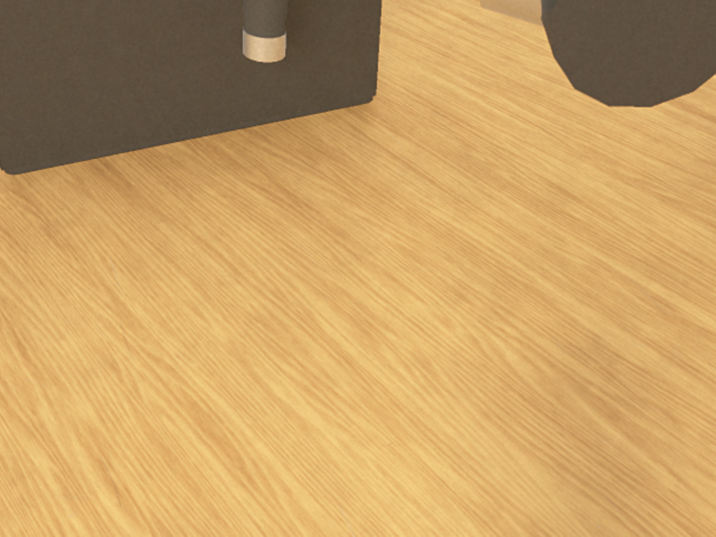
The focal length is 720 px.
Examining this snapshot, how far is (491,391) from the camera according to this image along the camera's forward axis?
0.430m

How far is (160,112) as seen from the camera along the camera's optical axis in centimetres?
60.5

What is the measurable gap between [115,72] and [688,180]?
1.529 ft

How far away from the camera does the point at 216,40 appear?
572 mm

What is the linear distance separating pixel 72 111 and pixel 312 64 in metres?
0.197

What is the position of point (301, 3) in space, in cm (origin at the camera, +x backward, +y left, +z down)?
(-57.2, 4.4, -21.0)

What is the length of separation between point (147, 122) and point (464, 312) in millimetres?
317

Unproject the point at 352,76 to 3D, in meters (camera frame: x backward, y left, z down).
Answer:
(-0.646, 0.004, -0.172)

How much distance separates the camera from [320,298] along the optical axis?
49.2 centimetres

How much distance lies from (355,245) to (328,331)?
0.086 metres

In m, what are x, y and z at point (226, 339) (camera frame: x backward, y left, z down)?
(-0.467, 0.084, 0.046)

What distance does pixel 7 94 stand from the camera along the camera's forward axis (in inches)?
21.56

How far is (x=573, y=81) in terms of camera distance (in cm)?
35.6

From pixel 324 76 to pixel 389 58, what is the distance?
0.439 ft

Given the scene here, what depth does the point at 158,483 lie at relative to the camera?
393mm

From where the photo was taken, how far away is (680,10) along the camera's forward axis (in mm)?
328

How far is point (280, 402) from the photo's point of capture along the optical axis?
430 millimetres
